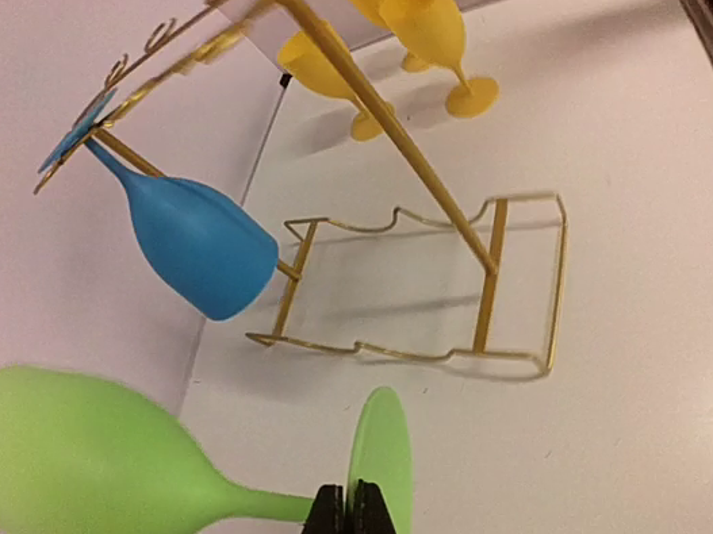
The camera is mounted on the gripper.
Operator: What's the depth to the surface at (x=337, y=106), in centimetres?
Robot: About 72.1cm
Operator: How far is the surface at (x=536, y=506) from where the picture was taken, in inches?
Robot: About 12.4in
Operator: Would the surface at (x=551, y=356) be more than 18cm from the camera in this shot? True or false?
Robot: True
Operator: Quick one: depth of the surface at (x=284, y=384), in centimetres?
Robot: About 52.2cm
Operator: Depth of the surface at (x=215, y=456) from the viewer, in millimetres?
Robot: About 531mm
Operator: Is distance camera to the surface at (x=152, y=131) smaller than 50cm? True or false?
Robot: False
